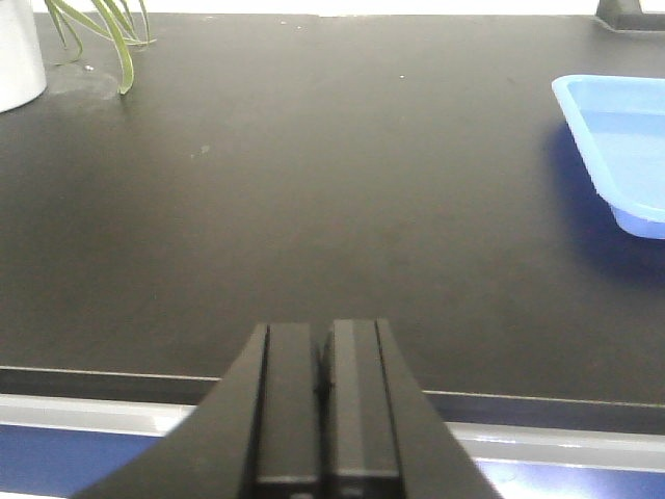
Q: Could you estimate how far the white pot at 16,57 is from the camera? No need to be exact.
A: The depth is 20 in.
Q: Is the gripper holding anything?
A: No, nothing can be seen in the gripper.
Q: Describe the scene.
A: A dark, smooth surface fills most of the view, with a light blue tray at the right edge and part of a white pot with long green leaves at the top left. The dark gripper reaches in from the bottom centre. A pale strip and a blue area lie beyond the near edge of the surface.
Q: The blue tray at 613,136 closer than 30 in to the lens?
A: Yes
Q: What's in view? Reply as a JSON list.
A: ["dark tabletop", "light blue tray", "white pot", "green plant leaves", "gripper"]
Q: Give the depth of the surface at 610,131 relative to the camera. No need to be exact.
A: Depth: 18 in.
